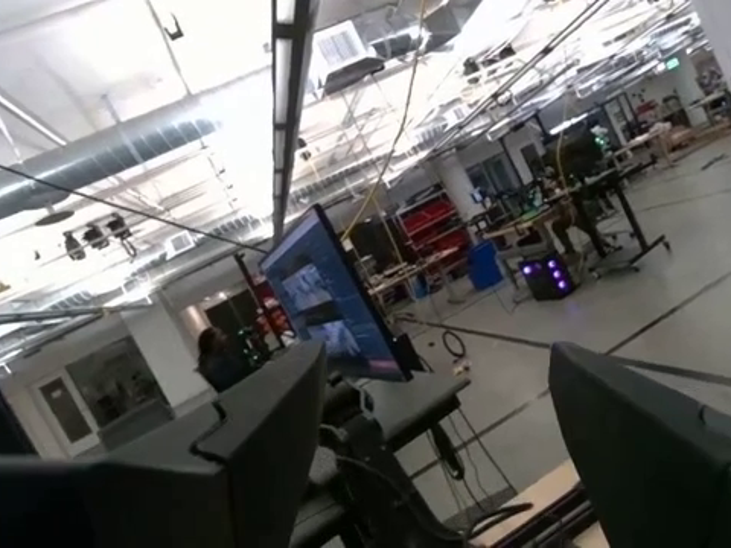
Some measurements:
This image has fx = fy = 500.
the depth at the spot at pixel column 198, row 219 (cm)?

The camera is 495.0 cm from the spot at pixel column 198, row 219.

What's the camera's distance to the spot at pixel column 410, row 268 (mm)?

5756 mm from the camera.

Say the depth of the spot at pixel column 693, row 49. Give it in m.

Roughly 5.679 m from the viewpoint.

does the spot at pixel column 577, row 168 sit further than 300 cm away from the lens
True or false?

True

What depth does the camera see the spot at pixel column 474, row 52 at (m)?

Its depth is about 5.254 m.

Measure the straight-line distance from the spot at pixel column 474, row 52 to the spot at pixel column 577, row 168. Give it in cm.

Roughly 166.3 cm in a straight line.

